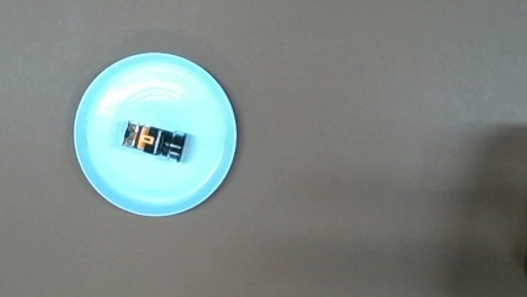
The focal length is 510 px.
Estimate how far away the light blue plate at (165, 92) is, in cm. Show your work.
True size ≈ 18.6 cm
Opposite edges: (155, 52), (155, 215)
Apparent size = 215 - 52 = 163 px
Depth = focal length · true size / apparent size = 510 · 18.6 / 163 = 58.2 cm
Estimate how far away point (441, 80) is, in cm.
58.4
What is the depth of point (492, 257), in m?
0.60
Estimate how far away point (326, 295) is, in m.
0.61
